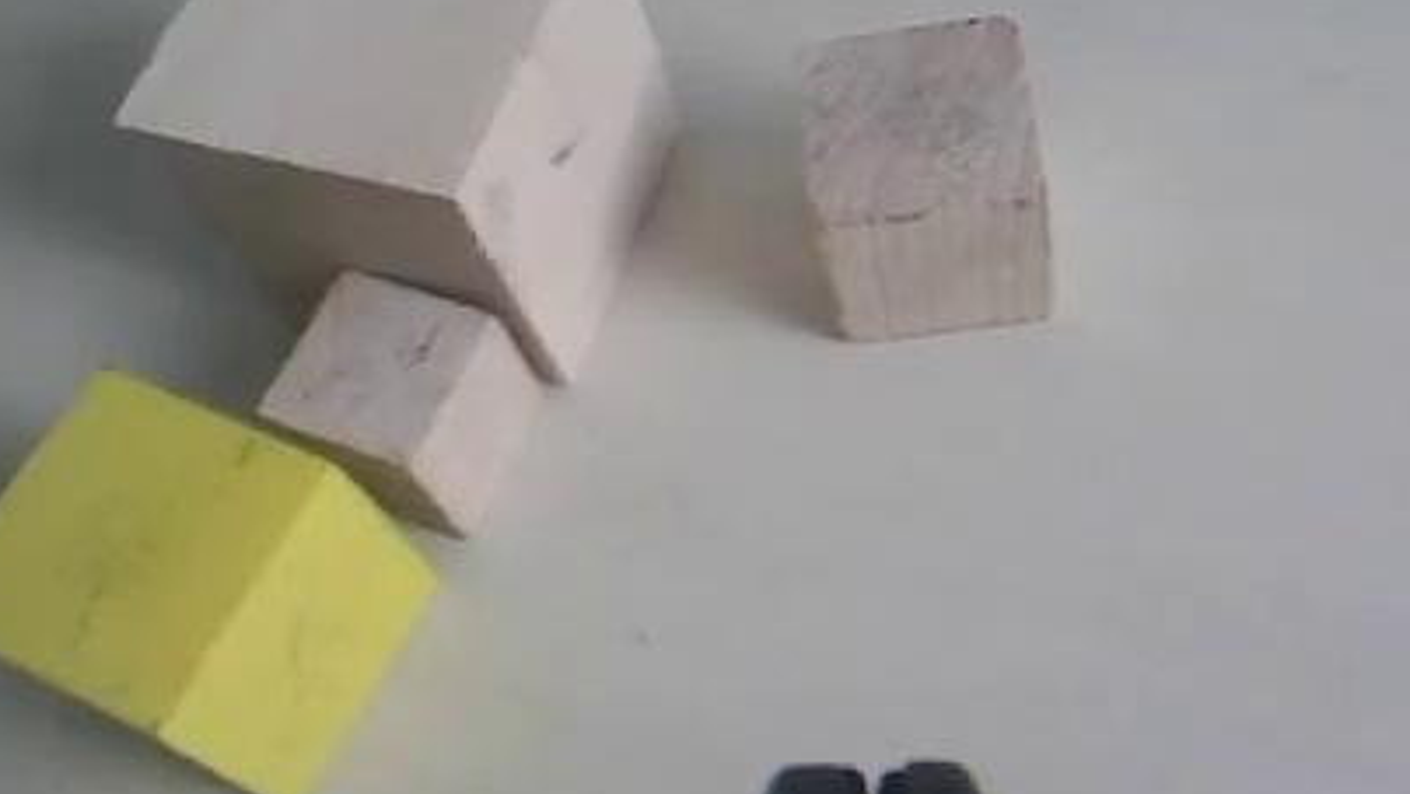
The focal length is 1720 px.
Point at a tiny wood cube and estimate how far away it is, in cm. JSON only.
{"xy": [404, 379], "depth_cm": 36.8}
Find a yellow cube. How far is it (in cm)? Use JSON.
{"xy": [176, 568], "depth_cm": 33.0}
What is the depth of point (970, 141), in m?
0.36
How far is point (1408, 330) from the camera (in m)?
0.38
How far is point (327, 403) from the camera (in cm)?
36.7
